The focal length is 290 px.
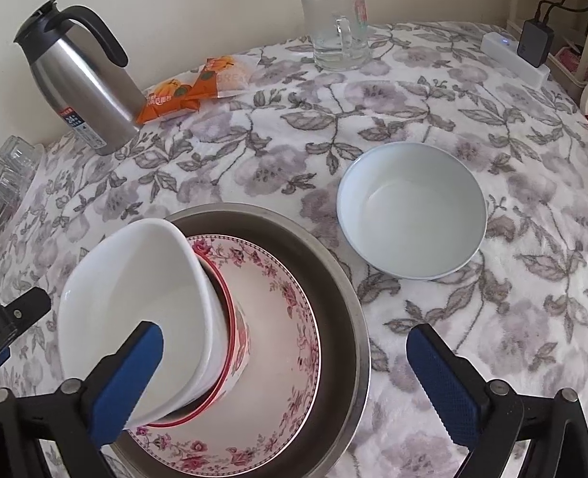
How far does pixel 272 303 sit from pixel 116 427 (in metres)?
0.151

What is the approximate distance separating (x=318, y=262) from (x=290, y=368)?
0.075m

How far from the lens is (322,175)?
0.944 ft

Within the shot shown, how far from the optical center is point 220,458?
0.157m

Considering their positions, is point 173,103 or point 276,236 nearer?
point 276,236

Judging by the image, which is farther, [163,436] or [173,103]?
[173,103]

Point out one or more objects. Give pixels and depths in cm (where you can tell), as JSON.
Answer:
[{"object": "pink floral plate", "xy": [277, 379], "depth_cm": 18.7}, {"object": "glass mug", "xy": [337, 28]}, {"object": "red-rimmed bowl", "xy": [236, 350], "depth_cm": 14.8}, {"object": "white bowl", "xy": [134, 298], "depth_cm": 16.3}, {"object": "steel plate", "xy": [339, 312], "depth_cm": 17.4}, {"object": "power strip", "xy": [511, 55]}]

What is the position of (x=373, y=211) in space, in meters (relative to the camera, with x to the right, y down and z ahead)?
(0.065, -0.022, 0.233)

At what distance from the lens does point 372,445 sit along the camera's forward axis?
179 millimetres

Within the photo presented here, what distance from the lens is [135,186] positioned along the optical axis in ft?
1.098

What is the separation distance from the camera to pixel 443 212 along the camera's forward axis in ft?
0.713

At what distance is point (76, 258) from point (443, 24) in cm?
70.4

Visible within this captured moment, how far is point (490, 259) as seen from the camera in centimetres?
21.5

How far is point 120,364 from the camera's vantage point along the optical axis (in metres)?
0.075

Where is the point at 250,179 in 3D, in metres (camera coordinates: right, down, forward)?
(-0.046, -0.063, 0.305)

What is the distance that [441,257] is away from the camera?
20.7 cm

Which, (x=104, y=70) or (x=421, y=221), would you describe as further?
(x=104, y=70)

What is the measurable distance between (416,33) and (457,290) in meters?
0.417
